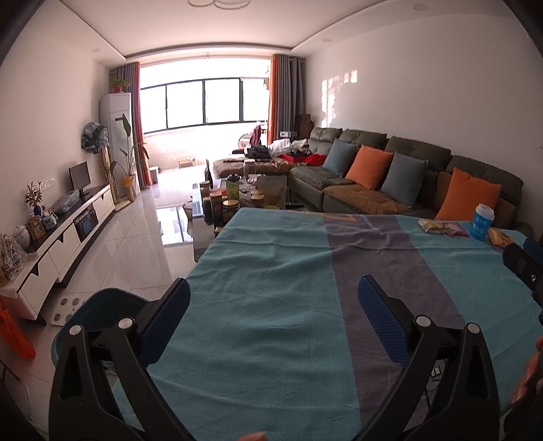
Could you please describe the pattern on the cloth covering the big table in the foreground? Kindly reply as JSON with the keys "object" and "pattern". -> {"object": "tablecloth", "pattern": "wide blue-green areas with a darker greyish band running across"}
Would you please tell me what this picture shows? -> It shows a bright living room with a large cloth-covered table in front, a dark sofa with orange and grey cushions, a low white cabinet along the left wall, and big windows at the back.
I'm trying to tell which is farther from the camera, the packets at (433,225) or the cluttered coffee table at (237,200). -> Between the cluttered coffee table at (237,200) and the packets at (433,225), the one that lies farther from the camera is the cluttered coffee table.
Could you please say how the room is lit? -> Bright daylight from the back windows
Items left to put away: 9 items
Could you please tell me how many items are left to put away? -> 9 items
